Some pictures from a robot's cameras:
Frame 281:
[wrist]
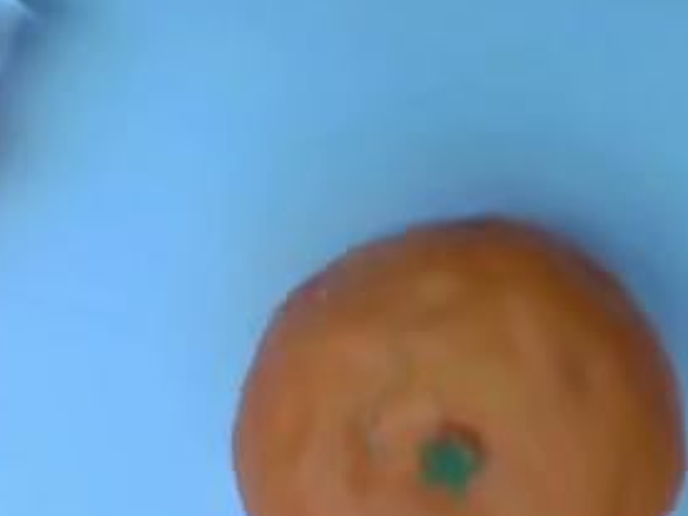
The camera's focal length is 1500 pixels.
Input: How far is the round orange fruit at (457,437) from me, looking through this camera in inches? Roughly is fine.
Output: 9 inches
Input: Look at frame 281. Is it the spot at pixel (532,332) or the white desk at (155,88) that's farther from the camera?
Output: the white desk at (155,88)
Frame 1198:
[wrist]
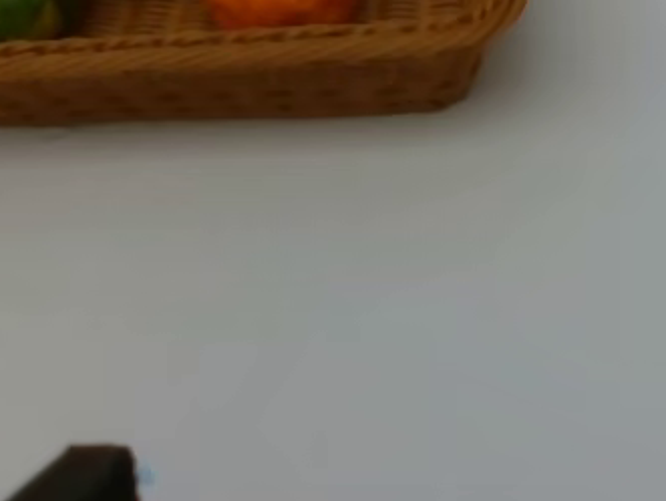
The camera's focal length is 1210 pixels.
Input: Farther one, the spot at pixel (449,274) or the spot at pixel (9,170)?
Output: the spot at pixel (9,170)
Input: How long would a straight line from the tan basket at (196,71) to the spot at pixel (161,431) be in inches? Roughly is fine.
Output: 6 inches
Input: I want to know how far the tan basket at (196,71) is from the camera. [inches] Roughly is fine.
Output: 20 inches
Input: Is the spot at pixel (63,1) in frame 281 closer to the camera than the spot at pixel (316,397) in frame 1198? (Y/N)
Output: Y
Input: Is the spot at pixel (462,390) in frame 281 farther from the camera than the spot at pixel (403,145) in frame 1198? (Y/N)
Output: N
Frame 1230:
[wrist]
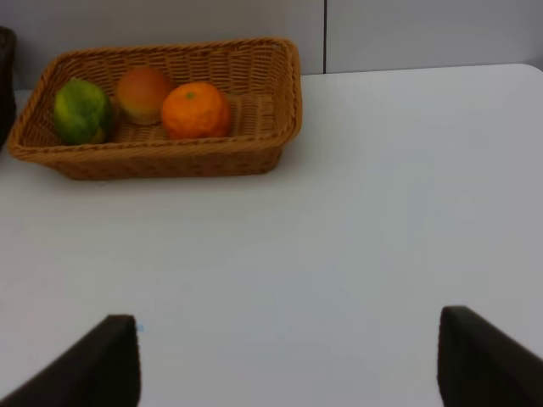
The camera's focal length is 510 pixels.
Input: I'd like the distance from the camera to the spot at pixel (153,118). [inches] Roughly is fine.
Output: 24 inches
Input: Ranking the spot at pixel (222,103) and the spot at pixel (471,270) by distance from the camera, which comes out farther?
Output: the spot at pixel (222,103)
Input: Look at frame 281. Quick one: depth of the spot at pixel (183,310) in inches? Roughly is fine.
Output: 11 inches
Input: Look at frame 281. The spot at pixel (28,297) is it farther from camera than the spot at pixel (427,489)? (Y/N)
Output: Y
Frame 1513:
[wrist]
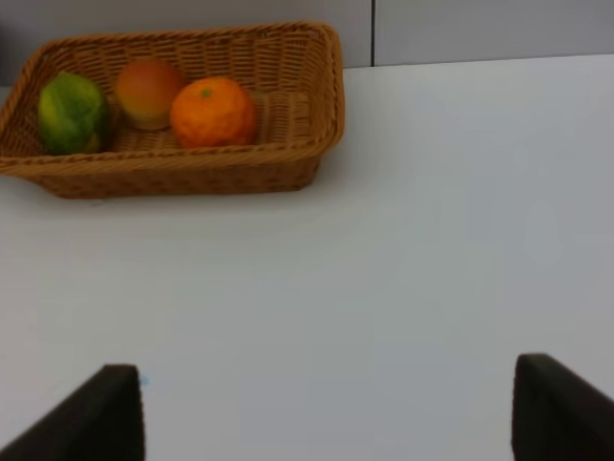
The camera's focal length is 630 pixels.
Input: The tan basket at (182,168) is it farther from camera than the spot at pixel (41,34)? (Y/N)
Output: N
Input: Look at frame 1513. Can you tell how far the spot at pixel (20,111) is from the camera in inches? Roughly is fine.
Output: 22 inches
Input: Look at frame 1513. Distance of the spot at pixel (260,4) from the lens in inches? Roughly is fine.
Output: 25 inches
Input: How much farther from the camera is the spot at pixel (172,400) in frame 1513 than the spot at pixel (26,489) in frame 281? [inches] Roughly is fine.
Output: 5 inches
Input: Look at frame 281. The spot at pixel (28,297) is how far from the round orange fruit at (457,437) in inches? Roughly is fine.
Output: 4 inches
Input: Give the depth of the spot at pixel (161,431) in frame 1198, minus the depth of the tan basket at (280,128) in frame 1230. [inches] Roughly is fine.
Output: -3 inches
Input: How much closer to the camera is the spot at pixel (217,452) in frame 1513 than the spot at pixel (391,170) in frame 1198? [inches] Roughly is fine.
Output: 5 inches
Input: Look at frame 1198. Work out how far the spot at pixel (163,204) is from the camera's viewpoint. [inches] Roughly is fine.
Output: 21 inches
